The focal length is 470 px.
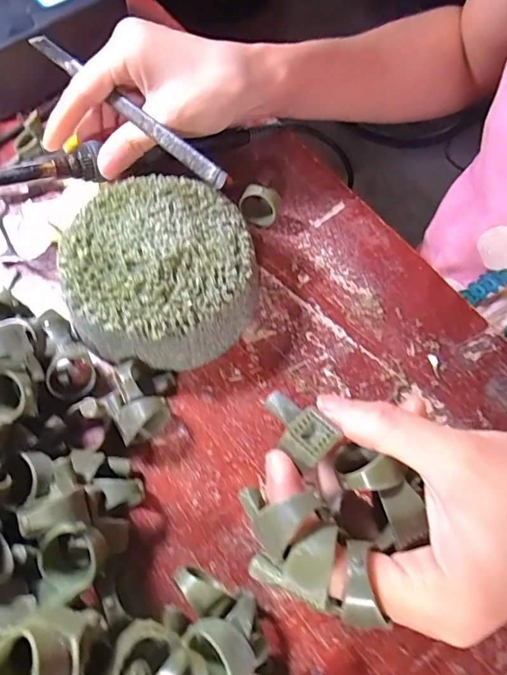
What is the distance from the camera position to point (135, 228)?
24.3 cm

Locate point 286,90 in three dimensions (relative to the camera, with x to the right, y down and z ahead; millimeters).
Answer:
(19, -141, 265)

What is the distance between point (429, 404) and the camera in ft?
0.854

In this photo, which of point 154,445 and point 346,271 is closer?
point 154,445

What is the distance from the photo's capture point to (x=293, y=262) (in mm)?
294

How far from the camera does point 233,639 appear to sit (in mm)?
183

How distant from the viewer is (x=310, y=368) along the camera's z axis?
0.865 ft

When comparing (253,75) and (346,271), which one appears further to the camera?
(346,271)

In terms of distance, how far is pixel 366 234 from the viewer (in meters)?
0.305

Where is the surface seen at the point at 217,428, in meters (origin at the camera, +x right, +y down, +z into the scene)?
(-0.019, 0.048, 0.246)

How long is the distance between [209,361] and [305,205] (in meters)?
0.129

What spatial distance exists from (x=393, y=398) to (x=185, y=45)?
0.218 metres

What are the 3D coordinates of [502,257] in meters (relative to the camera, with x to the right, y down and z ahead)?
(0.115, -0.037, 0.224)

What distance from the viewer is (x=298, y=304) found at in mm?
281

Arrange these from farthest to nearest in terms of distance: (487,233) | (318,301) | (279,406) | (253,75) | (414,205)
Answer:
(414,205) → (318,301) → (253,75) → (487,233) → (279,406)

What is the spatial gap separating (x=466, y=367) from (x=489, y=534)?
0.432 ft

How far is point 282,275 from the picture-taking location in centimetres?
28.8

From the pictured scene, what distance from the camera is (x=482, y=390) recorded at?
0.265 meters

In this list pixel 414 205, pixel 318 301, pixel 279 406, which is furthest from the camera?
pixel 414 205

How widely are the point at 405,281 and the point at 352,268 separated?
0.107ft

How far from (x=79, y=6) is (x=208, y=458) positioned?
320 millimetres

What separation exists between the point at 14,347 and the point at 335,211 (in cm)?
21.4

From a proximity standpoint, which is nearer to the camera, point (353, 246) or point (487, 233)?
point (487, 233)
